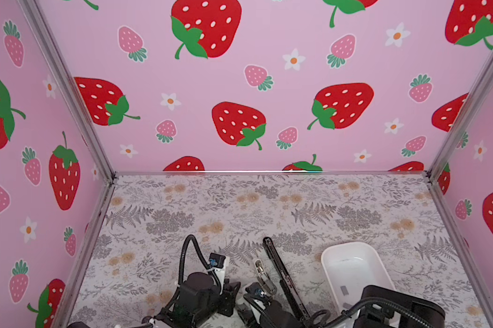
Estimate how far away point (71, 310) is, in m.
0.921
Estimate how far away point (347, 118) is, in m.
1.108
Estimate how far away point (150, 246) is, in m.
1.047
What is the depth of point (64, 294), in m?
0.993
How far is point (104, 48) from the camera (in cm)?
92.3
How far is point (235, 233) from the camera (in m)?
1.077
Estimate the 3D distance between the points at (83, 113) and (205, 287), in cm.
70.7
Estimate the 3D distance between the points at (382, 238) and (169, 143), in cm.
77.2
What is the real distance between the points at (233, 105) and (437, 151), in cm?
73.6
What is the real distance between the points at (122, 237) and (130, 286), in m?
0.176
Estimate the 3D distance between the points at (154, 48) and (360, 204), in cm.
79.0
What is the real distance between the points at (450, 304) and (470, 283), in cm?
11.5
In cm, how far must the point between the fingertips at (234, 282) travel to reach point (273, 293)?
12.0
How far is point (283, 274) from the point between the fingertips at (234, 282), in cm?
14.7
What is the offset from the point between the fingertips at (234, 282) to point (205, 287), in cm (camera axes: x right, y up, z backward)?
-4.7, 3.8, 20.7
